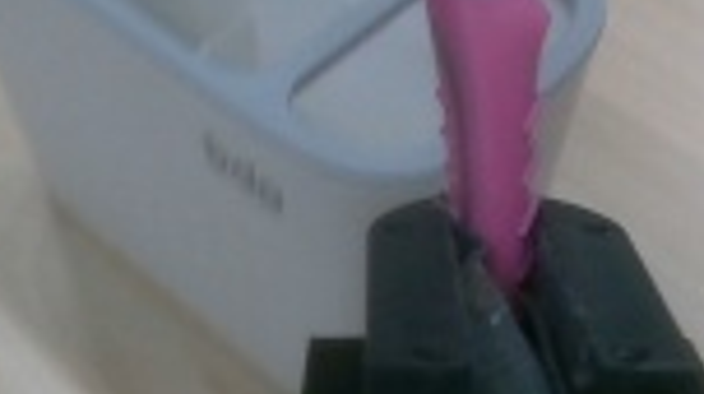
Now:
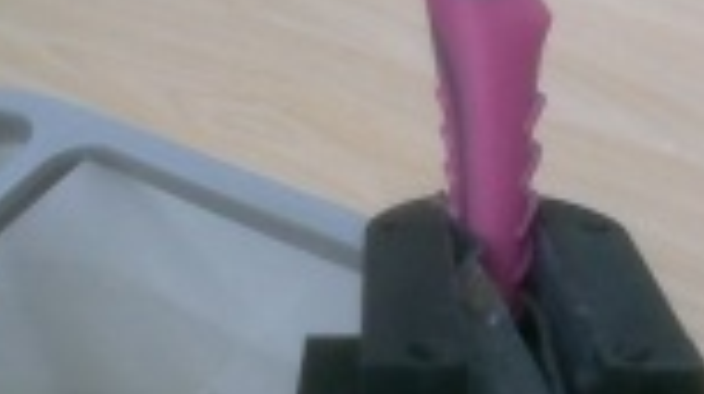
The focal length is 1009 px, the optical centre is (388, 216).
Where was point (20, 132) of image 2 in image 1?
out of view
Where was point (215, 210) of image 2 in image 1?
out of view
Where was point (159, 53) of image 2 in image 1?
out of view
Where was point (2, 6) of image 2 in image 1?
out of view
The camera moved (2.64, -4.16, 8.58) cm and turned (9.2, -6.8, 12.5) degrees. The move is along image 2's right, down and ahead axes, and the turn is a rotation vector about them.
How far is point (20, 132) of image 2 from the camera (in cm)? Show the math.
Same point in image 1: out of view, so can't triangulate
Depth by eye ≈ 17.2 cm
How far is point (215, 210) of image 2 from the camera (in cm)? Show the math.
Same point in image 1: out of view, so can't triangulate
Depth by eye ≈ 15.4 cm
